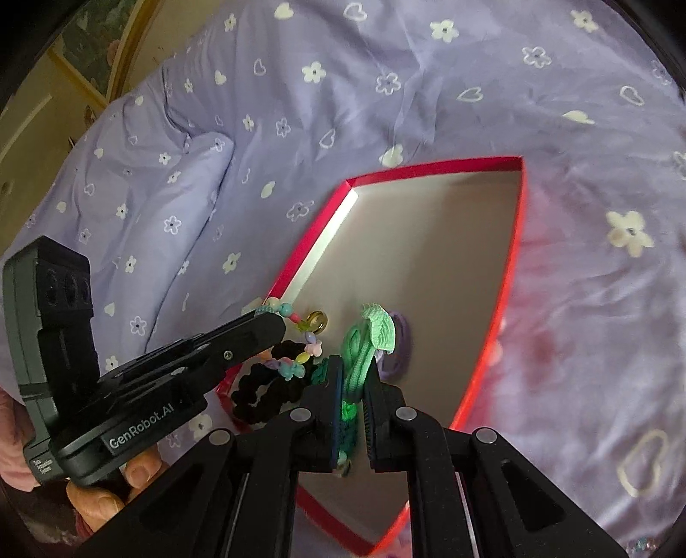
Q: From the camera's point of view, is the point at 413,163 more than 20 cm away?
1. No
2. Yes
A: 2. Yes
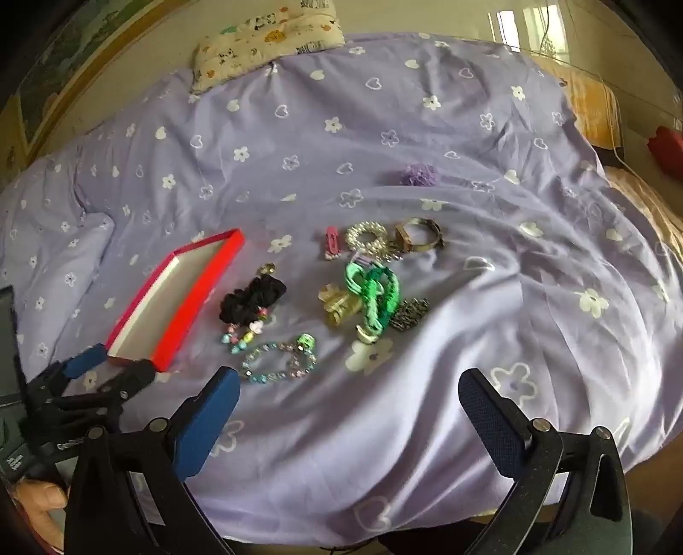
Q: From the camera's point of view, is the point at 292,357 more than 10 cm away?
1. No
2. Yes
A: 2. Yes
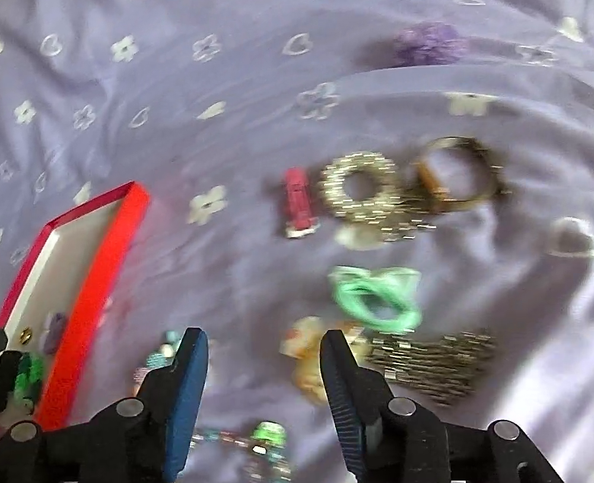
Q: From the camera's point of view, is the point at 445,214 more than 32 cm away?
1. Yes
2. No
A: 2. No
